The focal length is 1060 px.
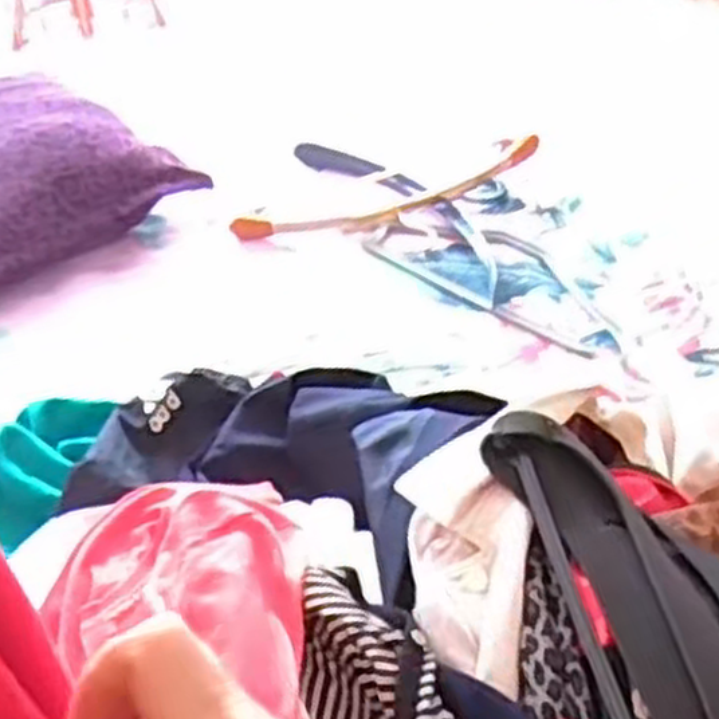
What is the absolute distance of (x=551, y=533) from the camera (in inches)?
29.62

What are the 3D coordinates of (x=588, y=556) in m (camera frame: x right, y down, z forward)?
(0.157, 0.135, 0.734)

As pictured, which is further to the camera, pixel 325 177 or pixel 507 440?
pixel 325 177

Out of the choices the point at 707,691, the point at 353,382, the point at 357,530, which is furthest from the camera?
the point at 353,382

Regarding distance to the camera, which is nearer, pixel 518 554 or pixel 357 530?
pixel 518 554

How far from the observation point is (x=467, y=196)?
4.396 feet

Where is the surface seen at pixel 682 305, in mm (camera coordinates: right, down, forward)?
(346, -57, 1172)

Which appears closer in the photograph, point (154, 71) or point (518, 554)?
point (518, 554)

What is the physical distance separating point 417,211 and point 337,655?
2.246ft

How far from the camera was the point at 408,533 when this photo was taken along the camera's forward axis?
803 mm

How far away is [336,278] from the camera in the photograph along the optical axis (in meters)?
1.229

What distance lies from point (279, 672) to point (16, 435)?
429 millimetres

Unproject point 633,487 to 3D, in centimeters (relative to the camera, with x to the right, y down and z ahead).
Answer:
(20.8, 9.8, 81.9)

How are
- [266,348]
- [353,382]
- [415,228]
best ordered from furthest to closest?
[415,228]
[266,348]
[353,382]

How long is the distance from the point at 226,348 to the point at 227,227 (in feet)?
0.704

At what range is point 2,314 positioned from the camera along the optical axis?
1214 millimetres

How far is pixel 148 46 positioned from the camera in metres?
2.674

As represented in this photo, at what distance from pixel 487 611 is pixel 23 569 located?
1.148 feet

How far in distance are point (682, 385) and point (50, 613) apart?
2.190ft

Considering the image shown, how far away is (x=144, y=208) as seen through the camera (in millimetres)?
1298

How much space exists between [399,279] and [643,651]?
0.617 meters

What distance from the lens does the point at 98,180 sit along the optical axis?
4.132ft

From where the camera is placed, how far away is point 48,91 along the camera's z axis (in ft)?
4.613
